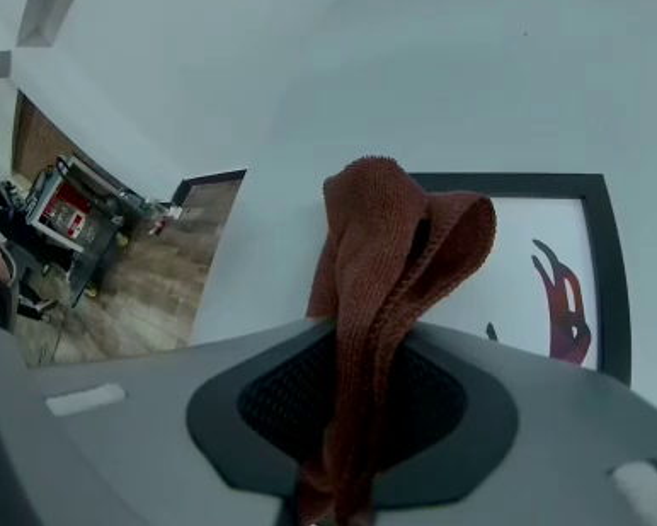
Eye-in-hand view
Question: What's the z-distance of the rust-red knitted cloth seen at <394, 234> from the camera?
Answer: The depth is 9.4 centimeters.

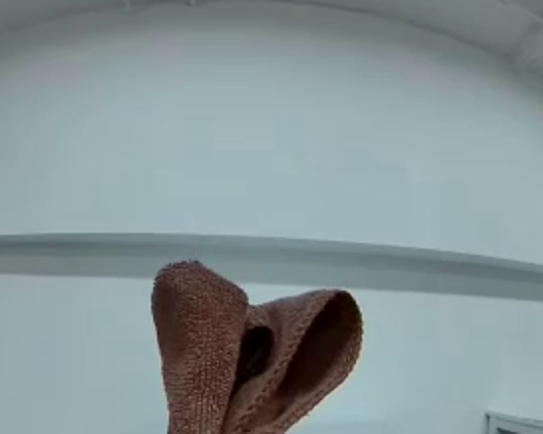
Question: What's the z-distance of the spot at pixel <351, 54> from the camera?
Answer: The depth is 169.5 centimeters.

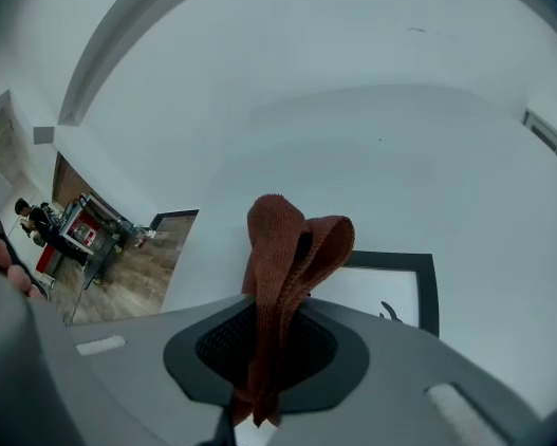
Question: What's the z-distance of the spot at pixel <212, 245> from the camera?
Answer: The depth is 19.3 centimeters.

